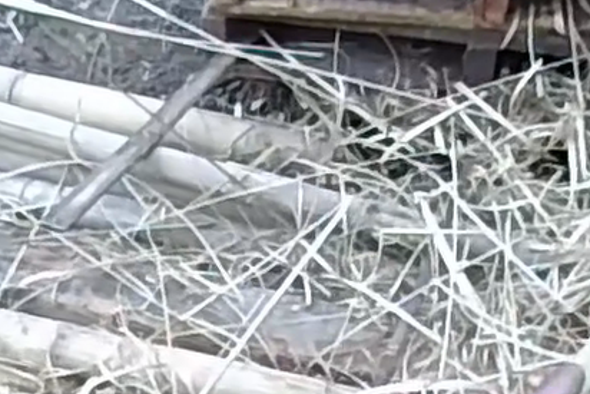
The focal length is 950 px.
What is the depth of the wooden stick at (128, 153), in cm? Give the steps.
Edges: (51, 227), (231, 55)
Physical span ≈ 27.9 cm
Span in pixels = √((231 − 51)² + (227 − 55)²) = 249 px
Depth = focal length × physical span ÷ span in pixels = 950 × 27.9 ÷ 249 = 106.4 cm
